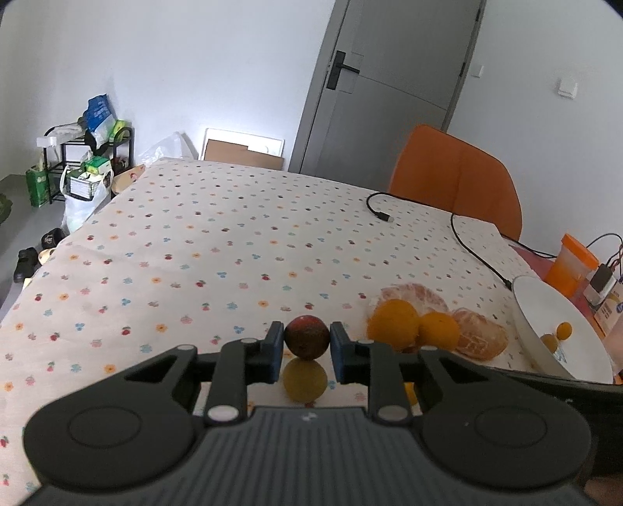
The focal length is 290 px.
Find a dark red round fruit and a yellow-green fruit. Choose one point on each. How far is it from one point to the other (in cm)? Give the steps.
Dark red round fruit: at (306, 336), depth ≈ 14.0 cm
Yellow-green fruit: at (303, 376), depth ≈ 14.8 cm
Gap across the image ≈ 2.5 cm
Depth gap = 14.8 - 14.0 = 0.8 cm
Straight-line distance = sqrt(gap across the image^2 + depth gap^2) = sqrt(2.5^2 + 0.8^2) = 2.6 cm
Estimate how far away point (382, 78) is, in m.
1.358
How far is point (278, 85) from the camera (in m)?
1.361
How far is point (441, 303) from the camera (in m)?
0.254
